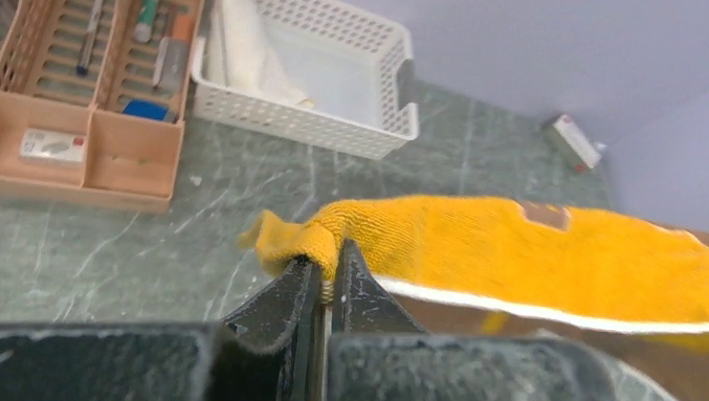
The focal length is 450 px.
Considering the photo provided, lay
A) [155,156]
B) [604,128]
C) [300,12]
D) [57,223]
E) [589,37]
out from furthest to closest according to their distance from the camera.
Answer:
[604,128] → [589,37] → [300,12] → [155,156] → [57,223]

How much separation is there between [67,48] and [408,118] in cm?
42.8

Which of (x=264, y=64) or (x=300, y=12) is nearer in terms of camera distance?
(x=264, y=64)

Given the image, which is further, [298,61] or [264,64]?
[298,61]

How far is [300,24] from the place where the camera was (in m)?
0.671

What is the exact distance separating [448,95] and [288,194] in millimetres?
381

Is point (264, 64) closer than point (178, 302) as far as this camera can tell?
No

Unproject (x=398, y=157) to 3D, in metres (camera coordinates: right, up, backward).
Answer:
(0.067, 0.066, -0.691)

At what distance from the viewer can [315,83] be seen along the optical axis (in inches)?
26.39

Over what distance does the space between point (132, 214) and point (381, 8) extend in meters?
0.443

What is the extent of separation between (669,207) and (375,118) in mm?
600

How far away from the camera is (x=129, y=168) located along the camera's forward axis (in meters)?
0.503

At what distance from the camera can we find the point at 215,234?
1.709 ft

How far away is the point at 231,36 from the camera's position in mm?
519

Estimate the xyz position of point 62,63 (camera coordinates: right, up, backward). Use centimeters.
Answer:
(-33.6, 15.8, -51.2)

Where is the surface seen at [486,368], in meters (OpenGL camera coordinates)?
(0.010, -0.012, -0.033)

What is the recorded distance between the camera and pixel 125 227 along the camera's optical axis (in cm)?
47.9

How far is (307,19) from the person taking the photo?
26.16 inches

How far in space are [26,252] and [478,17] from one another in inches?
25.41

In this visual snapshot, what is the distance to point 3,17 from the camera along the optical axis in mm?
468

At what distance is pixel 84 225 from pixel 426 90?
559 millimetres

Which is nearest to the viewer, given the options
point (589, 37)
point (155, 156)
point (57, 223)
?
point (57, 223)

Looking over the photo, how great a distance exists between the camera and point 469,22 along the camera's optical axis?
26.80 inches
